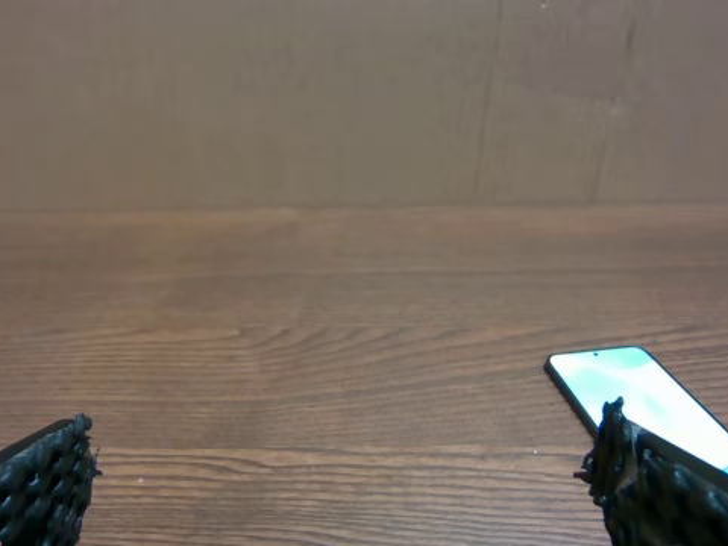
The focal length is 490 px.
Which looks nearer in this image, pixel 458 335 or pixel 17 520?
pixel 17 520

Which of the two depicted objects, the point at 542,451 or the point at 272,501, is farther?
the point at 542,451

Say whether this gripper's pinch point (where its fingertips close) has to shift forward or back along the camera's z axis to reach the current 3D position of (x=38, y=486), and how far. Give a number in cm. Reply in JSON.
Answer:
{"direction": "back", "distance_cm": 2.2}

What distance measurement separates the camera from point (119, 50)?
20.44 inches

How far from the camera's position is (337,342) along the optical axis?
0.387 m

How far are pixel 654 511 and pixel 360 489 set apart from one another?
0.215 m

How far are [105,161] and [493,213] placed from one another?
47.2 cm

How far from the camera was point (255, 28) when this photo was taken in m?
0.518

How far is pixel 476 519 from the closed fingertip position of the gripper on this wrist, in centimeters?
20.4

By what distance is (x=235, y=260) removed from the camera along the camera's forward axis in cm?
49.7

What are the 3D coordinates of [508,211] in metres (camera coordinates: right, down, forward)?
(0.172, -0.073, 0.604)

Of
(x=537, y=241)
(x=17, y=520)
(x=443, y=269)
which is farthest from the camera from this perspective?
(x=537, y=241)

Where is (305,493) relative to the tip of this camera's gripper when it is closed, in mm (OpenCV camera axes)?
(-25, 89, 176)

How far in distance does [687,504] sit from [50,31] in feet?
2.130

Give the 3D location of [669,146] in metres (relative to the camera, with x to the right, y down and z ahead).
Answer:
(0.358, -0.149, 0.604)

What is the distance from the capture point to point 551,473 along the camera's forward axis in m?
0.288

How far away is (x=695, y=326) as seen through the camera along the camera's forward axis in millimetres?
410

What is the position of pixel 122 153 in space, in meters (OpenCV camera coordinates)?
(-0.291, -0.144, 0.572)

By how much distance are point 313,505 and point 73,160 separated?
51.9 cm

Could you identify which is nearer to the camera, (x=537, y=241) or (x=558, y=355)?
(x=558, y=355)

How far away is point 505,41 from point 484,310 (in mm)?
306

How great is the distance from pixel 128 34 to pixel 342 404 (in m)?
0.459

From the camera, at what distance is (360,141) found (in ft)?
1.908

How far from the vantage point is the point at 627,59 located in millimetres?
556

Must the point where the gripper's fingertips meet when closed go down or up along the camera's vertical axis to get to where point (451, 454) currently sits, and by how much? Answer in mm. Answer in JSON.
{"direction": "down", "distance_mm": 74}

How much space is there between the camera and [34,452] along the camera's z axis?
0.071 meters

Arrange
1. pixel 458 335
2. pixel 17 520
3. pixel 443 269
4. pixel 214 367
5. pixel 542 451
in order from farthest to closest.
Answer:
1. pixel 443 269
2. pixel 458 335
3. pixel 214 367
4. pixel 542 451
5. pixel 17 520
